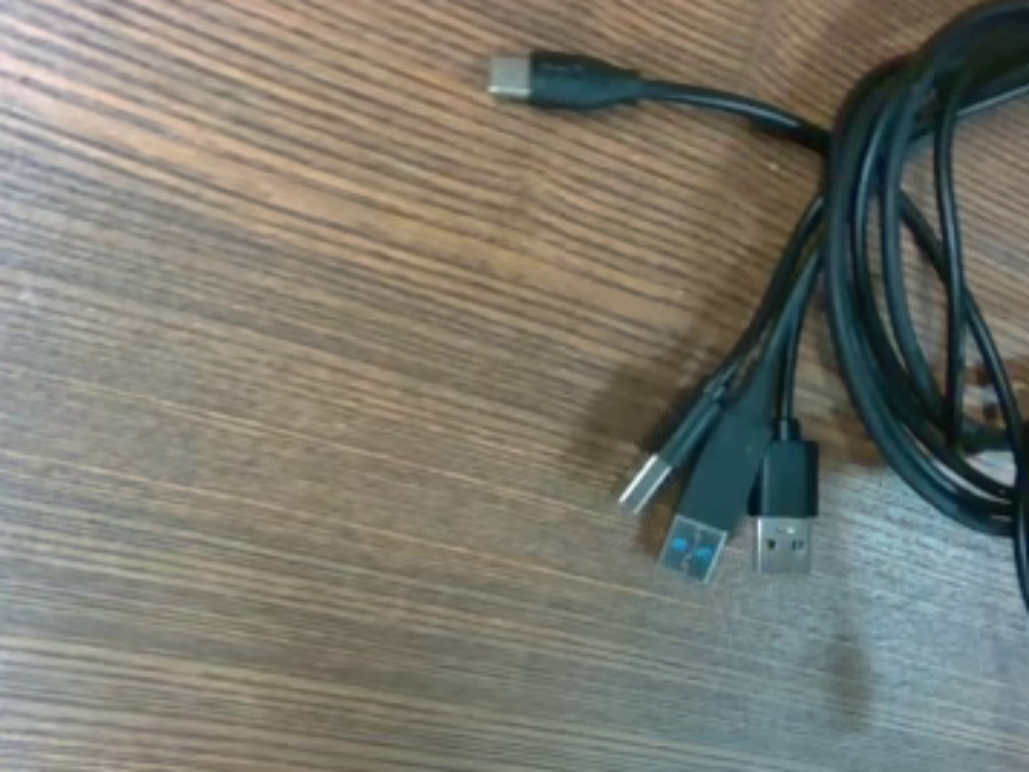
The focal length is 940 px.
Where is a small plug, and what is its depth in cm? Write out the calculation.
Position in the image: (785, 496)
Edge pixels: (784, 419), (784, 571)
Size in pixels = 571 - 419 = 152 px
Real size ≈ 3.4 cm
Distance = focal length * real size / size in pixels = 940 * 3.4 / 152 = 21.0 cm
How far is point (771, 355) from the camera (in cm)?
19.6
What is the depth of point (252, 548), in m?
0.183
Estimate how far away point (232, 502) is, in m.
0.180
